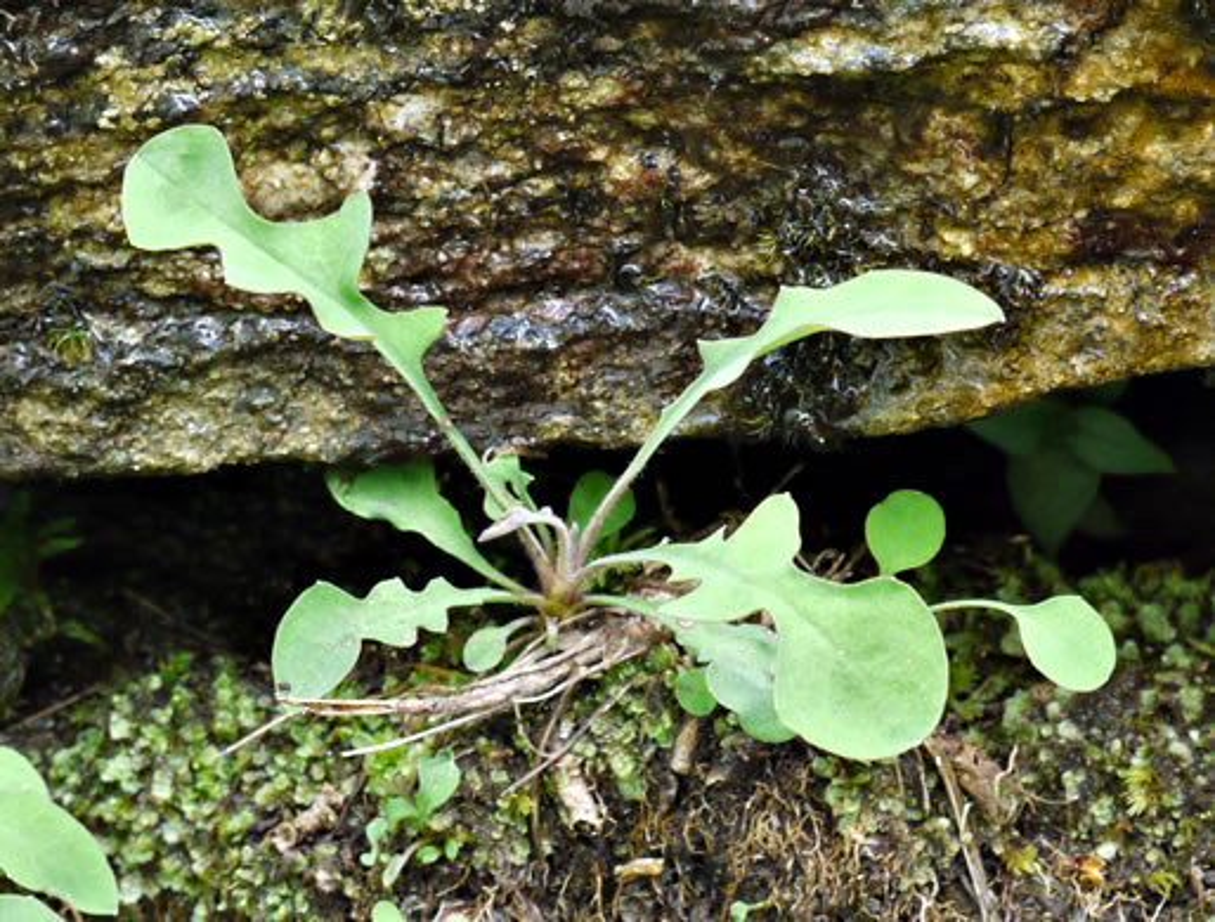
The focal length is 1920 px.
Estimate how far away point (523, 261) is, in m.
0.284
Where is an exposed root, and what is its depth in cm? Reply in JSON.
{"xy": [511, 679], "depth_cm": 28.7}
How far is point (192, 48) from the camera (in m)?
0.272
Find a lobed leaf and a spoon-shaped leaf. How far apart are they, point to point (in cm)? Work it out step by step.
Lobed leaf: at (270, 251), depth ≈ 26.9 cm
Spoon-shaped leaf: at (828, 313), depth ≈ 25.9 cm
Gap in the image plane ≈ 7.8 cm
Depth gap = 26.9 - 25.9 = 1.0 cm
Distance = √(gap in the image plane² + depth gap²) = √(7.8² + 1.0²) = 7.9 cm
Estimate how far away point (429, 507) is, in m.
0.293
